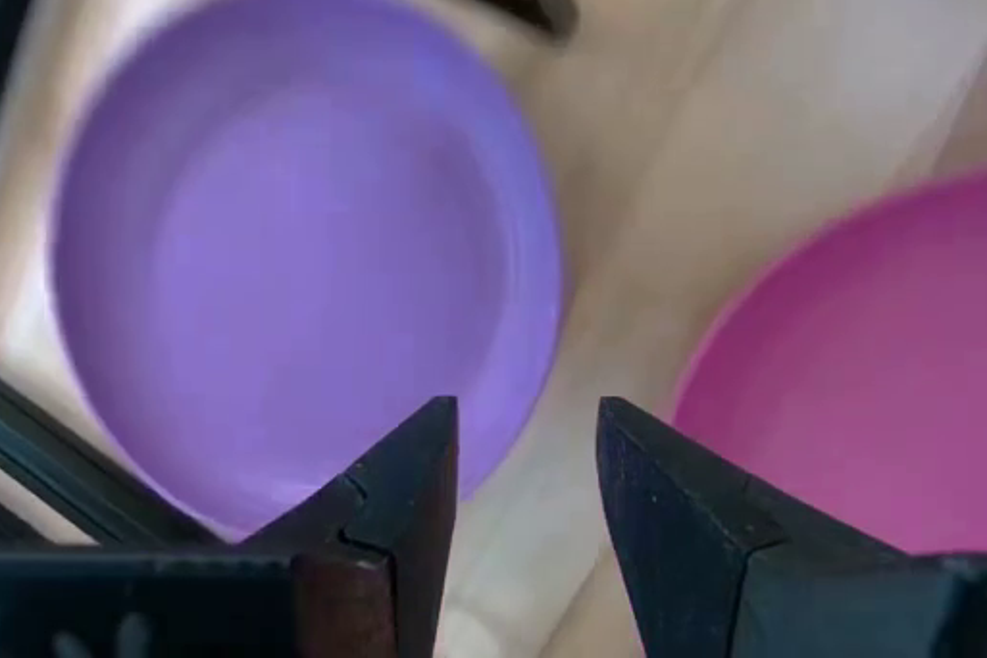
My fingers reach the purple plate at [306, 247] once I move 75 mm left, 1 mm up and 131 mm forward.
